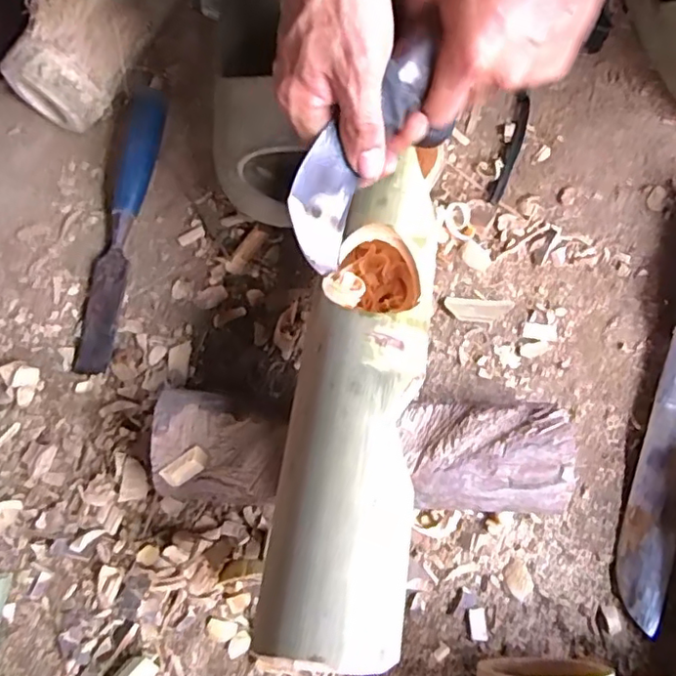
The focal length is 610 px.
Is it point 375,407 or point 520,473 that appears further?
point 520,473

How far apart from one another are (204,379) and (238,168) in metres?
0.162

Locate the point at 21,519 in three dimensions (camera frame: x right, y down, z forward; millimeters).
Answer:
(-221, 129, 448)

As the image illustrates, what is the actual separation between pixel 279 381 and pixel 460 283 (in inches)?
6.35

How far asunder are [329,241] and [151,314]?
0.615 ft

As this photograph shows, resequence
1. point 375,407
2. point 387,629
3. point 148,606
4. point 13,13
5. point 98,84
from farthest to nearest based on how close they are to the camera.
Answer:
point 13,13, point 98,84, point 148,606, point 375,407, point 387,629

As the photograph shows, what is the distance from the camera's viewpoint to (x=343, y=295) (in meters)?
0.368

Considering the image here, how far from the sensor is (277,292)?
48.2 cm

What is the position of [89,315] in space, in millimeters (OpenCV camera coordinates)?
(-186, -16, 483)

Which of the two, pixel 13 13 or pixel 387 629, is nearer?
pixel 387 629

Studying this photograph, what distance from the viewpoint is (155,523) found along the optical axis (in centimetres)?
43.7

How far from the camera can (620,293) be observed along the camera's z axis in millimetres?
466

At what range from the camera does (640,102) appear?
52.4 cm

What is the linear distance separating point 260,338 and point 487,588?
0.245m

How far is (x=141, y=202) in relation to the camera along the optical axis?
1.670ft

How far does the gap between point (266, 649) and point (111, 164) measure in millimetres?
414

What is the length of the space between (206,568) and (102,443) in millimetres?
118

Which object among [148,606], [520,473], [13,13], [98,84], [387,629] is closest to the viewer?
[387,629]

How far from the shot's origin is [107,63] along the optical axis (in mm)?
506

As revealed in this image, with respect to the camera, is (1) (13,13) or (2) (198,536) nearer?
(2) (198,536)

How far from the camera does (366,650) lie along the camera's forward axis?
10.93 inches

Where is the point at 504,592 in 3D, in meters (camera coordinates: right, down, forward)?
(0.115, 0.175, 0.403)

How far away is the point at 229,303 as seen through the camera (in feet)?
1.580
